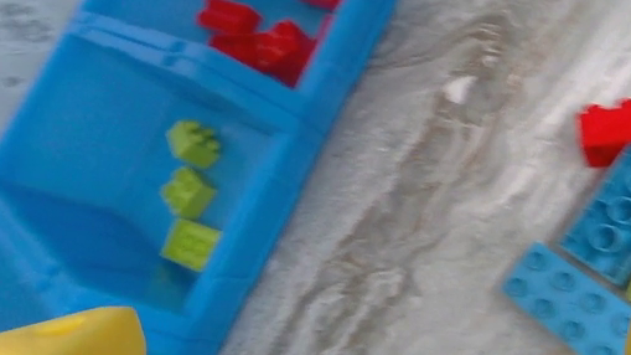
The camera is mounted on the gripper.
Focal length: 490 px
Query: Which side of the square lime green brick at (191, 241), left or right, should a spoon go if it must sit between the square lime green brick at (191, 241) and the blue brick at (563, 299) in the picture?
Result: right
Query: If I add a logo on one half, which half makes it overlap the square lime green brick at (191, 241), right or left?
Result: left
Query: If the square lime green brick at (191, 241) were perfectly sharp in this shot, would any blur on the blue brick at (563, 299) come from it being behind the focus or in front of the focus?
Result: in front of the focus
